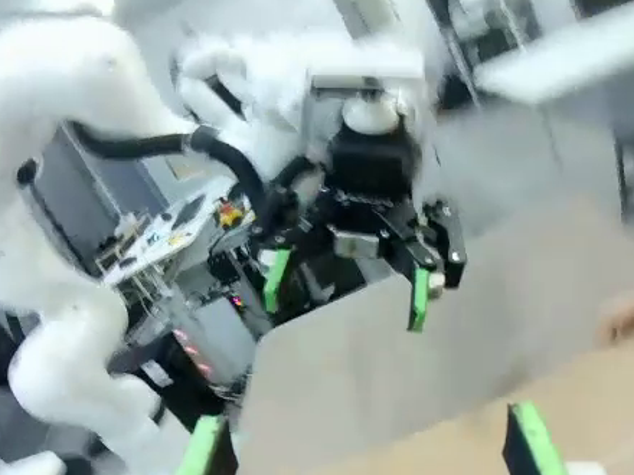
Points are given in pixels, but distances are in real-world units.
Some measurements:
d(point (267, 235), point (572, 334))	369 millimeters
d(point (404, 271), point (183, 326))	2071 millimeters
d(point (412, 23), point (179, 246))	4008 millimeters
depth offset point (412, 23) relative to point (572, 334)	4415 millimeters
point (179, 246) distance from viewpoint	1926 millimeters
